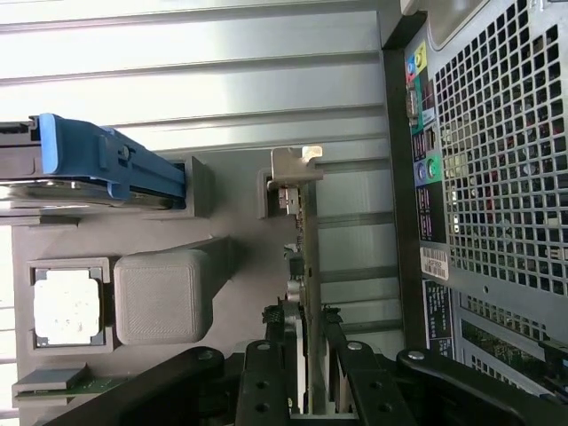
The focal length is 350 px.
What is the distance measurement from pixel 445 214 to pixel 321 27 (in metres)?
0.162

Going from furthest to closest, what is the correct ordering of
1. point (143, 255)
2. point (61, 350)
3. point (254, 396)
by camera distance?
point (61, 350)
point (143, 255)
point (254, 396)

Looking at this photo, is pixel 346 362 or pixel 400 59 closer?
pixel 346 362

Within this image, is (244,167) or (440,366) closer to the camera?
(440,366)

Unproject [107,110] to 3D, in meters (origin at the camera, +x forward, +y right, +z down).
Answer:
(0.256, -0.129, -0.079)

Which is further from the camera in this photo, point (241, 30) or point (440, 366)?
point (241, 30)

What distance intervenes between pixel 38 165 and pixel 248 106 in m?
0.176

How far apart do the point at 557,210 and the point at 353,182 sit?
14.5cm

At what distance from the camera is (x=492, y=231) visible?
15.9 cm

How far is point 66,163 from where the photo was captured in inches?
3.66

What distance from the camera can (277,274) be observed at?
25.3 centimetres

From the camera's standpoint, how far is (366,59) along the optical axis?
25.6 centimetres

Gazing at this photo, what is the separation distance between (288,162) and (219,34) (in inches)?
6.98

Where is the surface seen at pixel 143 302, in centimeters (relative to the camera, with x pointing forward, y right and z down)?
(10.9, -4.4, 2.6)

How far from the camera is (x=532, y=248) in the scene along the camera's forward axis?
13.4 cm

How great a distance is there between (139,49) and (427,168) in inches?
8.70

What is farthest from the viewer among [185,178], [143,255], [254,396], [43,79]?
[43,79]

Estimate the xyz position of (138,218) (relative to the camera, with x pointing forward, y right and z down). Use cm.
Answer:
(24.9, -10.4, 0.1)

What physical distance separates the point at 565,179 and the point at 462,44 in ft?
0.298

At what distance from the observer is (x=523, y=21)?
129 millimetres

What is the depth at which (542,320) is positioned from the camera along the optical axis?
0.430ft

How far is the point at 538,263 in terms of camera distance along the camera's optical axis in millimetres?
131

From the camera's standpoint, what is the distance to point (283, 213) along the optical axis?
0.235m
